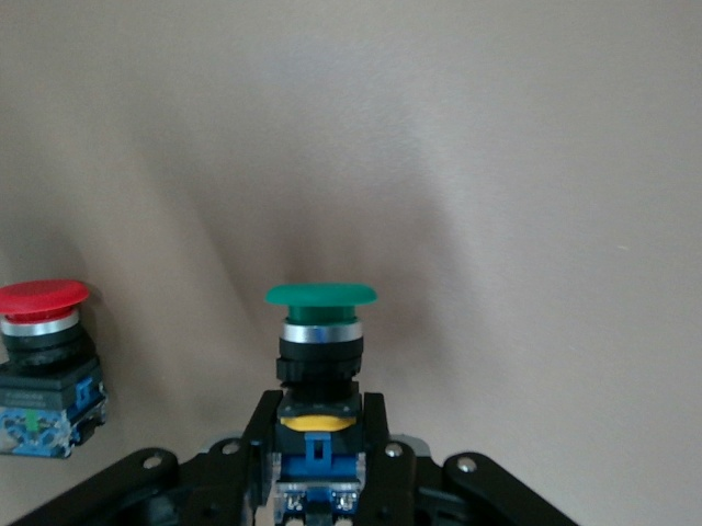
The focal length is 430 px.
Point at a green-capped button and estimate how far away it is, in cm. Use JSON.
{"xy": [315, 304], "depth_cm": 13.3}
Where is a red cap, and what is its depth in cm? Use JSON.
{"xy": [42, 300], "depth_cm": 18.3}
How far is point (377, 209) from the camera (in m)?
0.197
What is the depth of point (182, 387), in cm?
21.5
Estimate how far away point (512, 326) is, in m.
0.204
